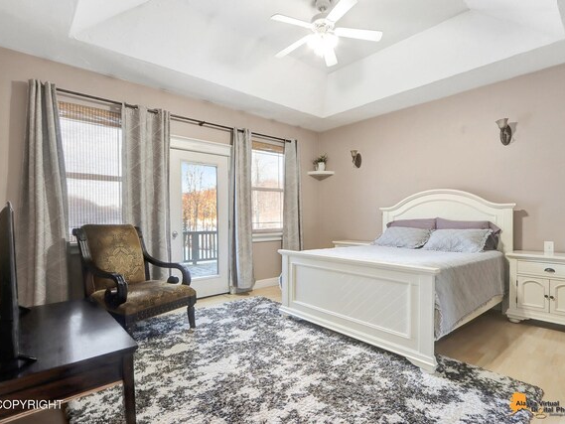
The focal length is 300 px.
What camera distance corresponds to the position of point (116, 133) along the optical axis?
3220mm

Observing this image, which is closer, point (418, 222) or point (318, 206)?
point (418, 222)

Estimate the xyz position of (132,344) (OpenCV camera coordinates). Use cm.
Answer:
(-67, 58, 131)

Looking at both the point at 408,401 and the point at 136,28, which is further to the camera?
the point at 136,28

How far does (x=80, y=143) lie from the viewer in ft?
9.76

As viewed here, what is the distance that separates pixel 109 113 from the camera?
10.4 ft

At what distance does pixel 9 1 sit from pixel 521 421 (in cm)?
418

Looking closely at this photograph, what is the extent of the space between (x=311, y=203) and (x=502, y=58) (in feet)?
10.4

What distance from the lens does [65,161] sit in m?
2.85

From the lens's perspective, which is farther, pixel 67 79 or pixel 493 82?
pixel 493 82

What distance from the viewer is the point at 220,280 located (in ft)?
13.6

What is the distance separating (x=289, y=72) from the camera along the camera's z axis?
13.3 ft

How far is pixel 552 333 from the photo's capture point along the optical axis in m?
2.91

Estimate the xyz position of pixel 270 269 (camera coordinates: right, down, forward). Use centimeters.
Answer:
(-20, 91, 475)

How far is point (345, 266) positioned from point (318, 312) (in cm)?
56

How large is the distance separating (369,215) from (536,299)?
221cm

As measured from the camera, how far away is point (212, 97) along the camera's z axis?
3864 millimetres

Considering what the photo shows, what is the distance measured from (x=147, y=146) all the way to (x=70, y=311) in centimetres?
207

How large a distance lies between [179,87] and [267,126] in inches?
60.5

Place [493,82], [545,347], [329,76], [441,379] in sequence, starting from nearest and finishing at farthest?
1. [441,379]
2. [545,347]
3. [493,82]
4. [329,76]

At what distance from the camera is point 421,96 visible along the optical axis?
3.95 m

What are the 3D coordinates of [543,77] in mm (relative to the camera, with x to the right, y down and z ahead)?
(2761, -1421, 3294)

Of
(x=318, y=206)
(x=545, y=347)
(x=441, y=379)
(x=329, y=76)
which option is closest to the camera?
(x=441, y=379)
